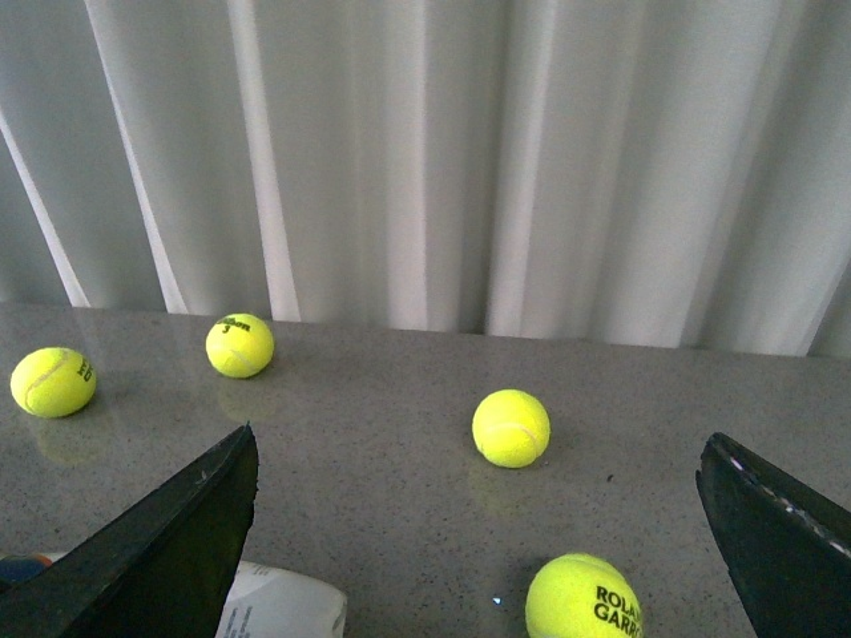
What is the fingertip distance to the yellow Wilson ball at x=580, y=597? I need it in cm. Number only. 24.9
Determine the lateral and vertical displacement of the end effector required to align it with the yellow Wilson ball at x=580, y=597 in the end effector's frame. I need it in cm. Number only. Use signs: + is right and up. 7.9, -21.2
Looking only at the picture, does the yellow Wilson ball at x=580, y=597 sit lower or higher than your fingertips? lower
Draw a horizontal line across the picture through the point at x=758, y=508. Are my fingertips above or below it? above
